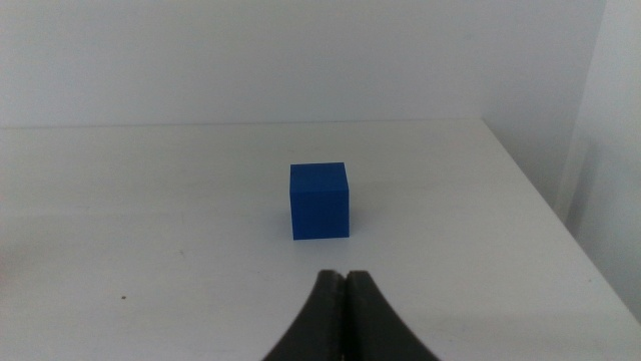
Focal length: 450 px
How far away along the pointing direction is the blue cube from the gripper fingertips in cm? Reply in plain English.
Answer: 25.3 cm more.
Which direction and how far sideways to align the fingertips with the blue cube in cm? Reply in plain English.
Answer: 0.7 cm left.
